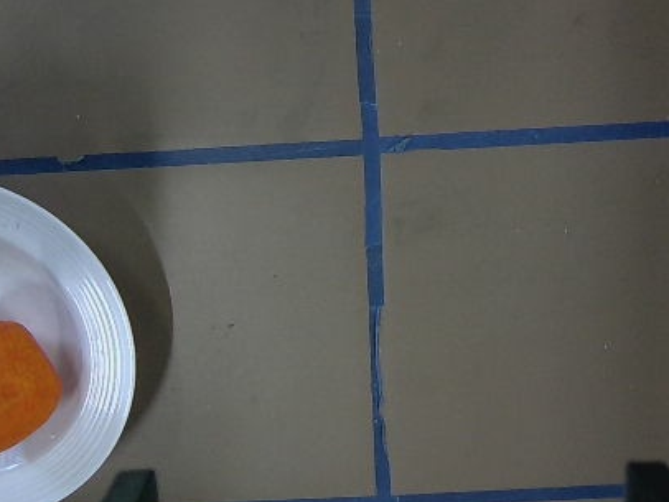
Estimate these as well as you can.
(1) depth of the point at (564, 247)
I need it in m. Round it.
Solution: 0.47 m
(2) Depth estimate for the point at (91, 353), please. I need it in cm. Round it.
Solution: 47 cm
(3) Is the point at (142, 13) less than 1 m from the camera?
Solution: Yes
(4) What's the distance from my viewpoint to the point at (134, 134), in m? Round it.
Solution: 0.46 m
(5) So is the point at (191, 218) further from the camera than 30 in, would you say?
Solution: No
